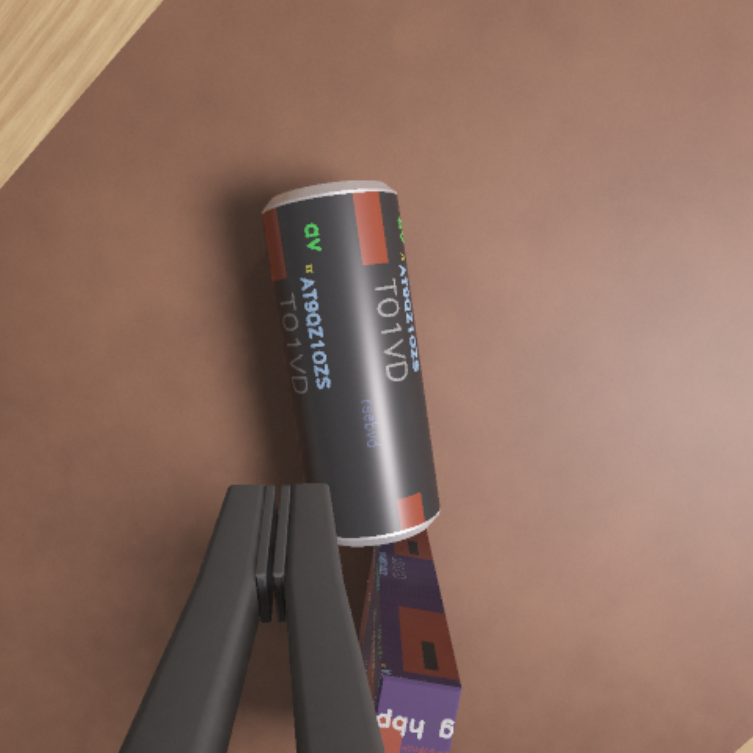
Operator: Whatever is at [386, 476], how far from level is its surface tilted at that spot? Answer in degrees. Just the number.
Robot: 16
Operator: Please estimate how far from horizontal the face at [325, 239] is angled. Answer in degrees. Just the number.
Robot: 4
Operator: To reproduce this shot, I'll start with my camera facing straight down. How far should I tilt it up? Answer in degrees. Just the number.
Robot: 6
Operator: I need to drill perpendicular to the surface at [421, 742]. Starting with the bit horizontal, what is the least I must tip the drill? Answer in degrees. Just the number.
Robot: 90
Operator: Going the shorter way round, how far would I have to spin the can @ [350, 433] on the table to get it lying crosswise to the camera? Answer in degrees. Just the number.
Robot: 82
